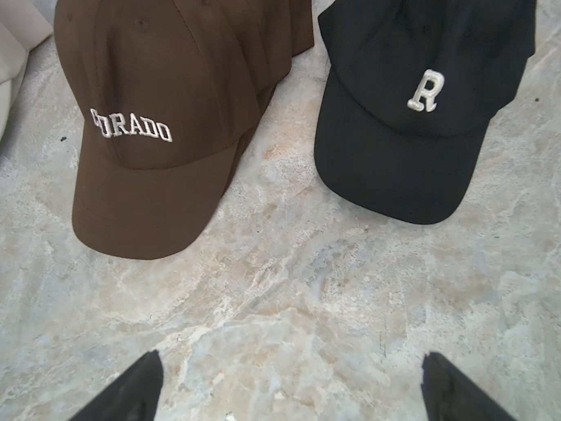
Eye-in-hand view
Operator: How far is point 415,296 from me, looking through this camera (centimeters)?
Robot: ~25.3 cm
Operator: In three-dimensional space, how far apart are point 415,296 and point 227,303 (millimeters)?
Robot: ~177 mm
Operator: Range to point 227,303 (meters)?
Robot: ~0.261 m
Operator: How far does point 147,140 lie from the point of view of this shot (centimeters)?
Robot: ~24.3 cm
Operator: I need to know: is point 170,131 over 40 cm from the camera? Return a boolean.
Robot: false
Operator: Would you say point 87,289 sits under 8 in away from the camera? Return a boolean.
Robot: false
